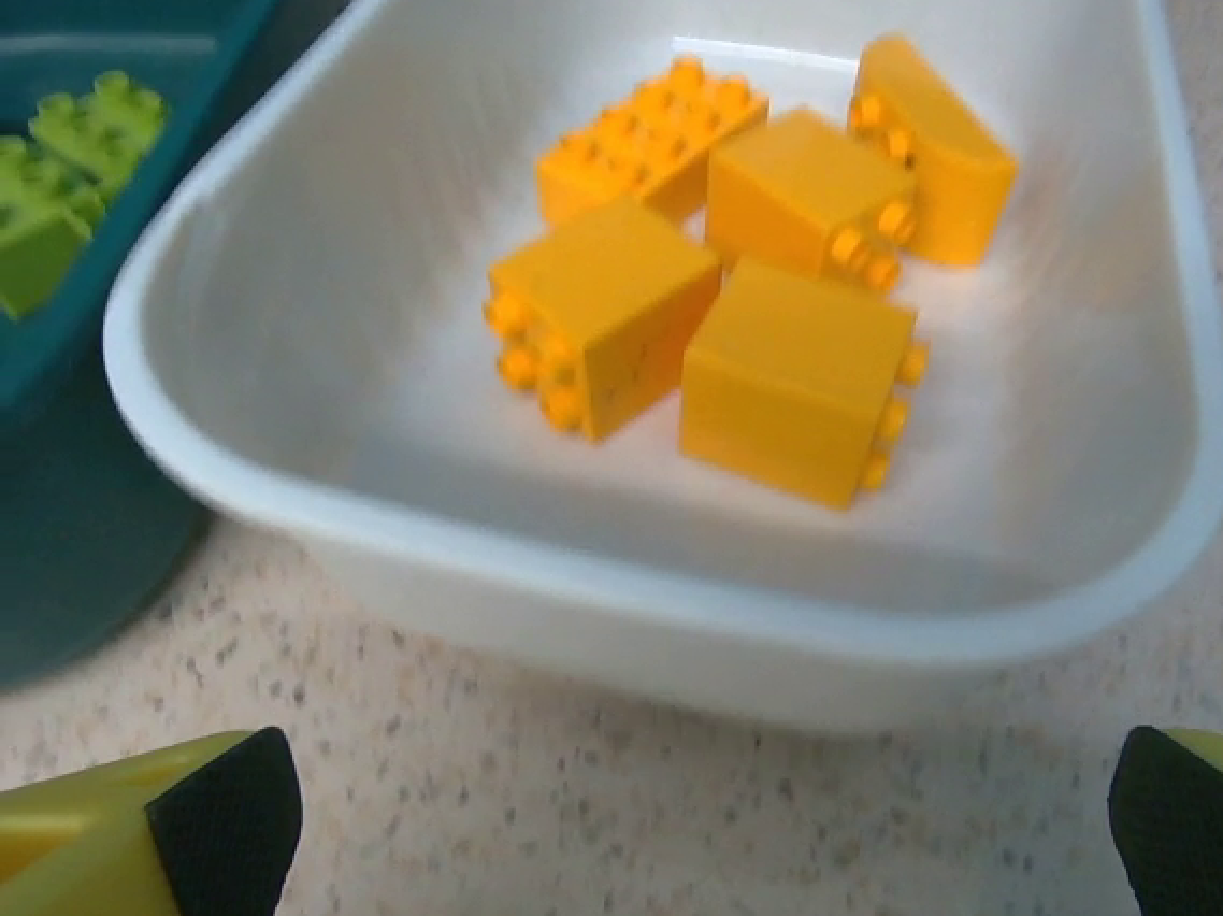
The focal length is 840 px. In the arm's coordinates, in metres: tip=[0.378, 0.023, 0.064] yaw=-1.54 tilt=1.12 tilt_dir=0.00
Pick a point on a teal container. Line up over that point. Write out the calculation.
Teal container: pixel (84, 517)
Spot straight below the gripper: (686, 882)
Gap right in the picture ≈ -0.096 m
Gap up in the picture ≈ 0.043 m
Picture right, in the arm's axes = (cos(yaw), sin(yaw)) = (cos(-1.54), sin(-1.54)) = (0.031, -1.000)
Picture up, in the arm's axes = (-sin(yaw), cos(yaw)) = (1.000, 0.031)
Move = gap right × picture right + gap up × picture up = -0.096 × (0.031, -1.000) + 0.043 × (1.000, 0.031) = (0.040, 0.097) m
Goal = tip + move = (0.378, 0.023) + (0.040, 0.097) = (0.418, 0.120) m
Distance to move = √(0.040² + 0.097²) = 0.105 m
Lined up before the move (within 0.02 m)? 0.105 ≥ 0.02, so no
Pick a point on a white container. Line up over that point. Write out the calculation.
White container: pixel (645, 605)
Spot straight below the gripper: (686, 882)
Gap right in the picture ≈ -0.008 m
Gap up in the picture ≈ 0.016 m
Picture right, in the arm's axes = (cos(yaw), sin(yaw)) = (cos(-1.54), sin(-1.54)) = (0.031, -1.000)
Picture up, in the arm's axes = (-sin(yaw), cos(yaw)) = (1.000, 0.031)
Move = gap right × picture right + gap up × picture up = -0.008 × (0.031, -1.000) + 0.016 × (1.000, 0.031) = (0.016, 0.008) m
Goal = tip + move = (0.378, 0.023) + (0.016, 0.008) = (0.394, 0.031) m
Distance to move = √(0.016² + 0.008²) = 0.018 m
Lined up before the move (within 0.02 m)? 0.018 < 0.02, so yes
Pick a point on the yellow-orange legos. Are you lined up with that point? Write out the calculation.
Yellow-orange legos: pixel (796, 379)
Spot straight below the gripper: (686, 882)
Gap right in the picture ≈ 0.018 m
Gap up in the picture ≈ 0.077 m
Picture right, in the arm's axes = (cos(yaw), sin(yaw)) = (cos(-1.54), sin(-1.54)) = (0.031, -1.000)
Picture up, in the arm's axes = (-sin(yaw), cos(yaw)) = (1.000, 0.031)
Move = gap right × picture right + gap up × picture up = 0.018 × (0.031, -1.000) + 0.077 × (1.000, 0.031) = (0.078, -0.016) m
Goal = tip + move = (0.378, 0.023) + (0.078, -0.016) = (0.456, 0.007) m
Distance to move = √(0.078² + (-0.016)²) = 0.080 m
Lined up (within 0.02 m)? 0.080 ≥ 0.02, so no
